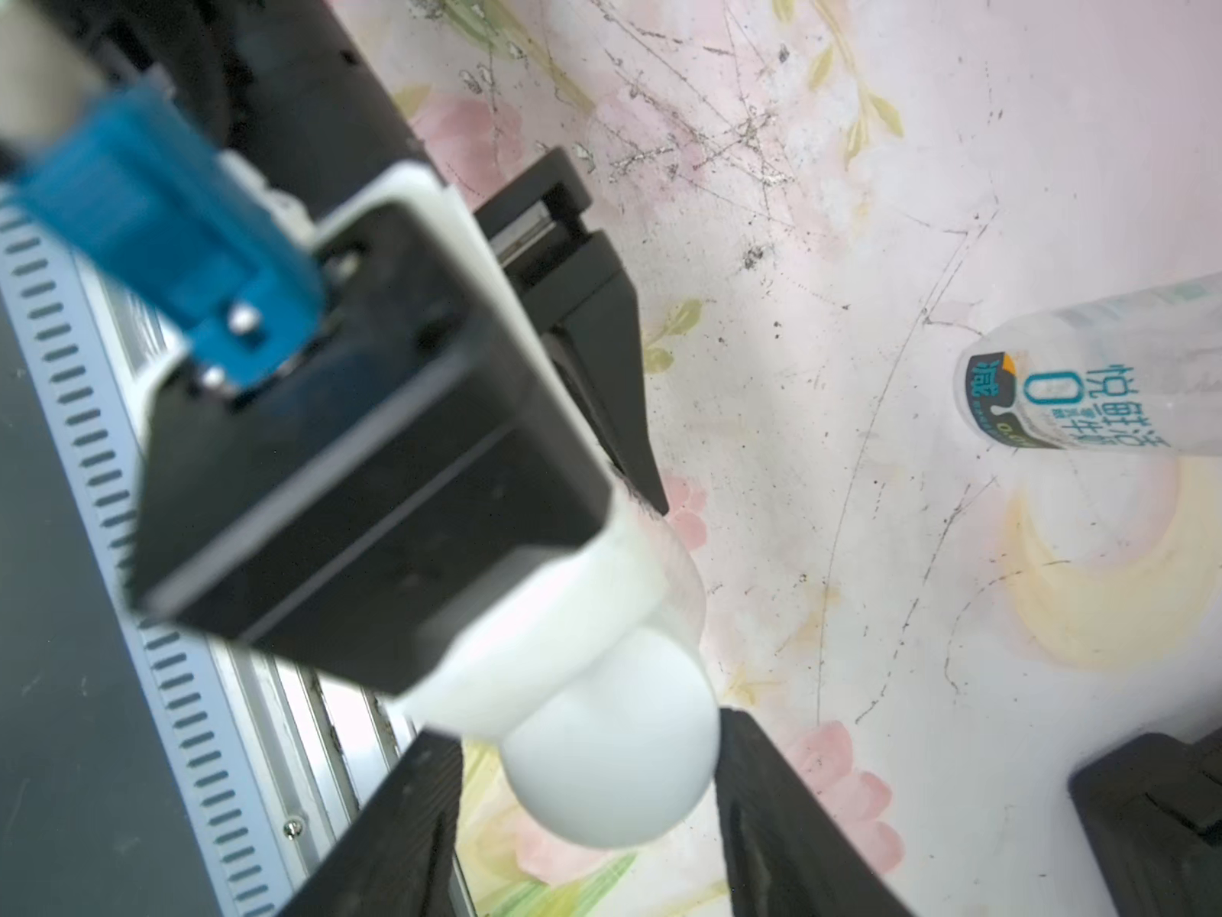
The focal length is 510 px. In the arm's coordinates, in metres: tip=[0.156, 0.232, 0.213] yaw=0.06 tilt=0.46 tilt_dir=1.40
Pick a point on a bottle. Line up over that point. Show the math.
Bottle: at (1181, 367)
Where the gripper would land: (585, 740)
Offset right in the picture ≈ 0.247 m
Offset up in the picture ≈ 0.078 m
Picture right, in the arm's axes = (cos(yaw), sin(yaw)) = (cos(0.06), sin(0.06)) = (0.998, 0.060)
Picture up, in the arm's axes = (-sin(yaw), cos(yaw)) = (-0.060, 0.998)
Move = offset right * picture right + offset up * picture up = 0.247 * (0.998, 0.060) + 0.078 * (-0.060, 0.998) = (0.242, 0.093) m
Target = tip + move = (0.156, 0.232) + (0.242, 0.093) = (0.398, 0.325) m
Length of the move = sqrt(0.242^2 + 0.093^2) = 0.259 m
Already lined up (within 0.02 m)? 0.259 >= 0.02, so no
